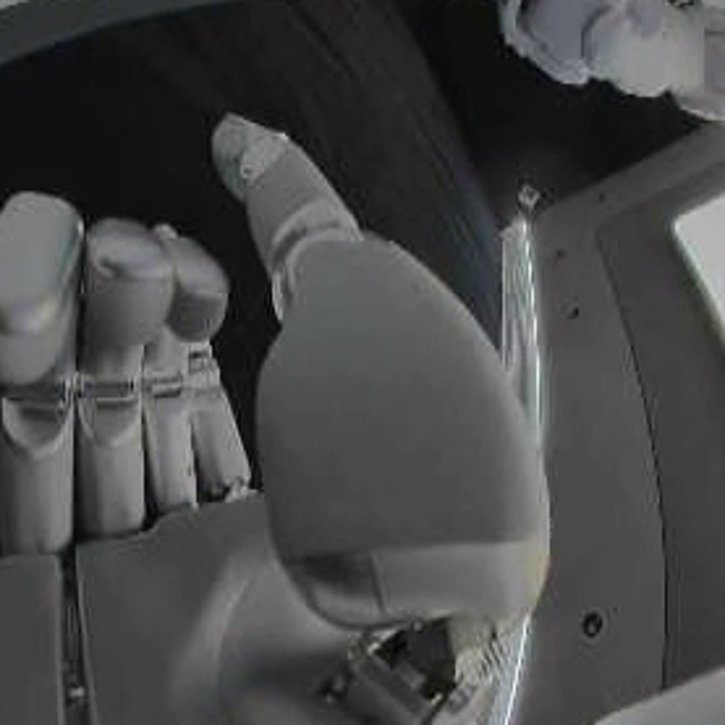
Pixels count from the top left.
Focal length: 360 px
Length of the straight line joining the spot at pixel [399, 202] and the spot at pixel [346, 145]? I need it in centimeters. 33.6 centimeters.
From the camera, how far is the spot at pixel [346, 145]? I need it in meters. 1.165 meters.
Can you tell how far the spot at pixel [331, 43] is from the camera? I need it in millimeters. 1211 millimeters.
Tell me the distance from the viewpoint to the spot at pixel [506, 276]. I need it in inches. 104.8 inches.
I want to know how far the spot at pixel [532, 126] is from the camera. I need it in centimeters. 246.0 centimeters.
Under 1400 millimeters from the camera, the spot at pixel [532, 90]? No.
